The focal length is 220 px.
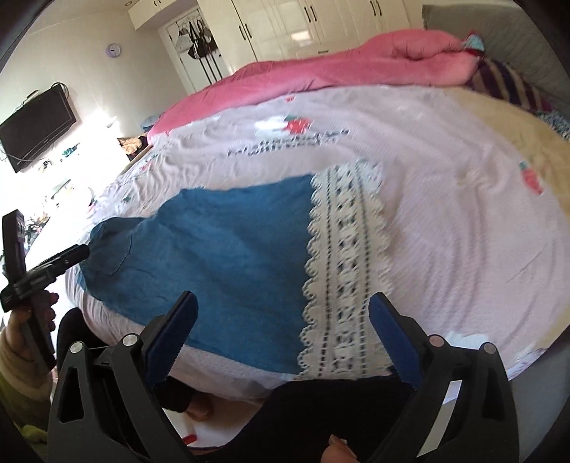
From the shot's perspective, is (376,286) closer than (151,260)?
Yes

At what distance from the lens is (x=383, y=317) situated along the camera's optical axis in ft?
0.290

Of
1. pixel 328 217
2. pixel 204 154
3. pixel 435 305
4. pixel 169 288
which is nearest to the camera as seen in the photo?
pixel 435 305

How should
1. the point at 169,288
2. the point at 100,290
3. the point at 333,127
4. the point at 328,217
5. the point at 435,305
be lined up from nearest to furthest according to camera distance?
the point at 435,305 < the point at 328,217 < the point at 169,288 < the point at 100,290 < the point at 333,127

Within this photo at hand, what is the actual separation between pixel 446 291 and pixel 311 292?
0.376 ft

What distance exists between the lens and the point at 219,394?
0.736 ft

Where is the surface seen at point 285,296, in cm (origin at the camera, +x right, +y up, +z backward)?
(0.0, -5.2, -17.2)

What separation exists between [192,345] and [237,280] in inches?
3.39

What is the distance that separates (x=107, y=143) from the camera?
1.280 m

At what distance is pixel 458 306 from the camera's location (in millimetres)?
128

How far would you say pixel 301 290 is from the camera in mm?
169

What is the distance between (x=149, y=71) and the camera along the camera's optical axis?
1951 mm

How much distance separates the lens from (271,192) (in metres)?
0.255

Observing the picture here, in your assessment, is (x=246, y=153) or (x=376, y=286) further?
(x=246, y=153)

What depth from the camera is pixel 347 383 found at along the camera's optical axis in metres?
0.141

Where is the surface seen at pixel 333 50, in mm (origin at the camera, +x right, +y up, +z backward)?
(570, 2139, -1876)

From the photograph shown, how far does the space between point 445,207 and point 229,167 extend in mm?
364

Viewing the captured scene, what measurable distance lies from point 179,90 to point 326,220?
370.0 centimetres

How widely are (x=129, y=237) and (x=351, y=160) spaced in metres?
0.370

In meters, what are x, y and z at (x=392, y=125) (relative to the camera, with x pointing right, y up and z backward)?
(0.192, 0.190, -0.324)

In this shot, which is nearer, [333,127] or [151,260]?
[151,260]

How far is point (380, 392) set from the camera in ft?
0.408

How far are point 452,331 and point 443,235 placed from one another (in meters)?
0.087
